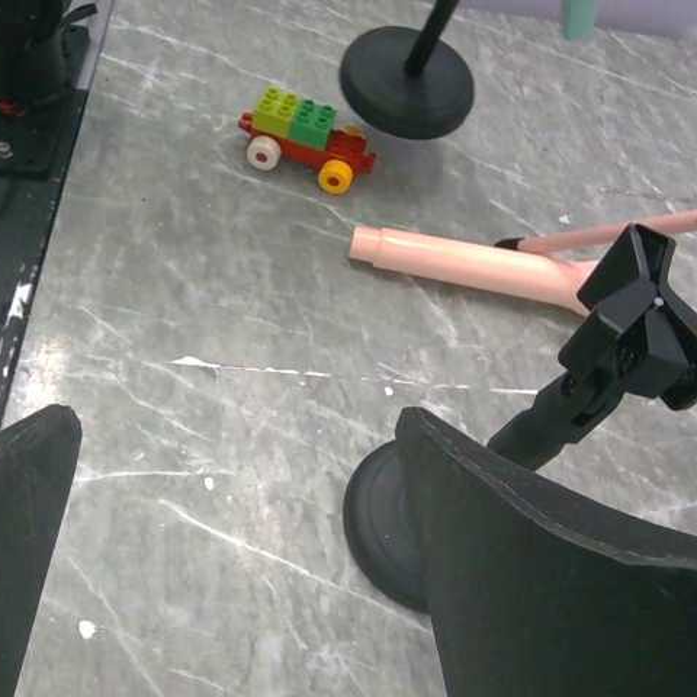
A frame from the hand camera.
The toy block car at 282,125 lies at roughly 51.6 centimetres from the camera.
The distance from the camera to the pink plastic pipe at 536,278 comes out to 47.4 centimetres.
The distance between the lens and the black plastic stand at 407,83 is 51.1 centimetres.
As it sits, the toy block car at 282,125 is 4.9 centimetres tall.
